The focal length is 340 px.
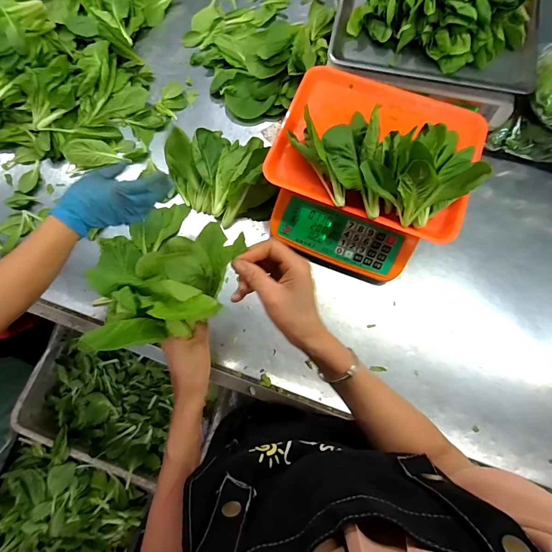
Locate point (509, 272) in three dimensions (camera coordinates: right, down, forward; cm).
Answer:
(40.4, -0.7, 62.5)

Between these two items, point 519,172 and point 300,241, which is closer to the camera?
point 300,241

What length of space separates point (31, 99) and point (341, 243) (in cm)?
62.3

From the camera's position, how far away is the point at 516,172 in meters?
0.67

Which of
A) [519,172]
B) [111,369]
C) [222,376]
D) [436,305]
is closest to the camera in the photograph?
[222,376]

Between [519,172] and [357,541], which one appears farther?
[519,172]

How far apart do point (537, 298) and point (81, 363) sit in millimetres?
1192

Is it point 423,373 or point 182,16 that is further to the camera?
point 182,16

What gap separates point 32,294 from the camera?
455 mm

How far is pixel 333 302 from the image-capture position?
1.948 ft

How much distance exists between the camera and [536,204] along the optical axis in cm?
67.5

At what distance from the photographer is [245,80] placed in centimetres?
67.4

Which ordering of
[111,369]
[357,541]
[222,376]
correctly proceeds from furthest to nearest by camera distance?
[111,369]
[222,376]
[357,541]

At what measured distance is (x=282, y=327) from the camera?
0.34 metres

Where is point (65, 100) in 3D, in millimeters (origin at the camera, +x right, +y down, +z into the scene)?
(-390, -324, 596)

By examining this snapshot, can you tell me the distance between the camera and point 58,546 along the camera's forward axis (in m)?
0.91

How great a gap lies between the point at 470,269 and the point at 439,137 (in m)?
0.26

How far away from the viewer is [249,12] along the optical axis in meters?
0.72

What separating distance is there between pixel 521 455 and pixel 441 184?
0.42 meters

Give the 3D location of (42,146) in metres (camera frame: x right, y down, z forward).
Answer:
(-0.449, -0.248, 0.616)

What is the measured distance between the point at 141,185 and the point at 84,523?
39.36 inches

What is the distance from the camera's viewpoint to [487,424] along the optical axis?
0.55m

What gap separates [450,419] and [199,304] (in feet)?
1.46
